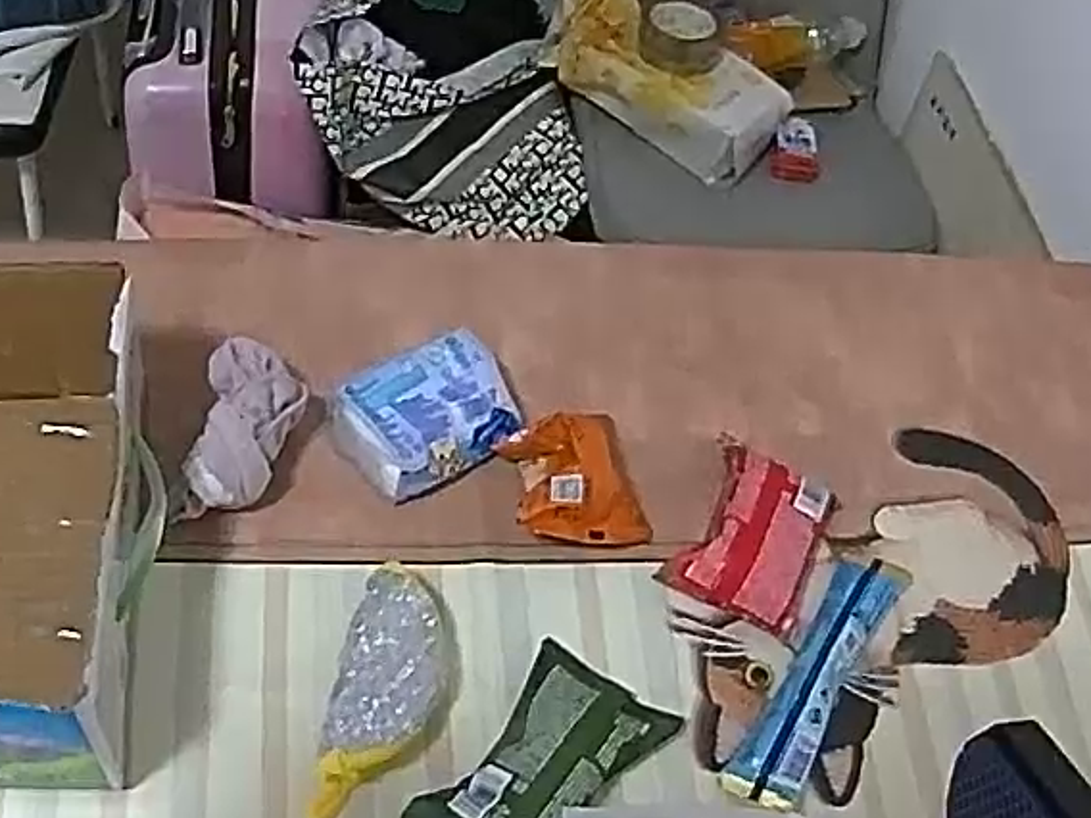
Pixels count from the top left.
(1) Should the blue-white pack @ 427,406 go down or up in the frame in order to reach the blue tube pack @ 819,684?
Solution: Down
(2) Ignoring left and right, is the blue tube pack @ 819,684 up or down from the orange pack @ 575,482 in the picture?
Solution: Down
(3) Fingers open to 6 cm. Is the blue-white pack @ 427,406 narrow enough for them?
Solution: No
(4) Is the orange pack @ 575,482 narrower than a width of 3 cm?
Solution: No
(5) Taking the blue tube pack @ 819,684 as the fixed target, in which direction, right or left, must the pale cloth @ 241,419 travel within the frame?
Solution: Right
(6) So in this shot, is the orange pack @ 575,482 right or left of the blue tube pack @ 819,684?
Solution: Left
(7) Relative to the green pack @ 540,774, how far left/right, up/down and forward/back is the red pack @ 751,529, using the camera's directions?
Solution: 12.3 cm to the right / 10.2 cm up / 10.3 cm forward
(8) Which way across the photo must the blue tube pack @ 819,684 be dragged so that it reaches the blue-white pack @ 427,406? Answer right or left.
Solution: Left
